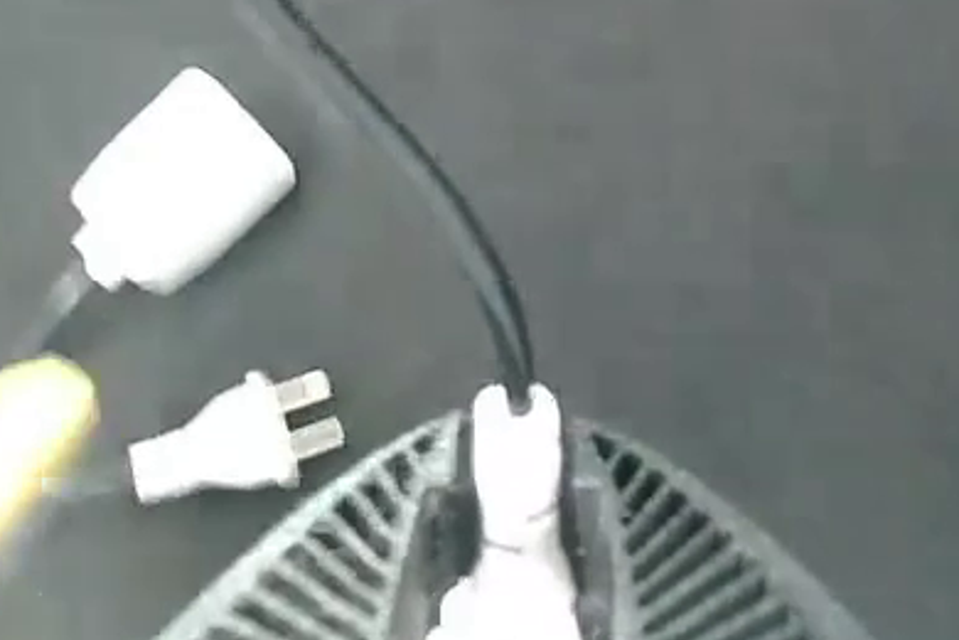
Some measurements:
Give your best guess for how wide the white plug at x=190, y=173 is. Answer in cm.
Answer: About 4.1 cm.
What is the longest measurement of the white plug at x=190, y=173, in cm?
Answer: About 6.0 cm.
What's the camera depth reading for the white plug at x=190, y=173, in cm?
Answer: About 29.4 cm.
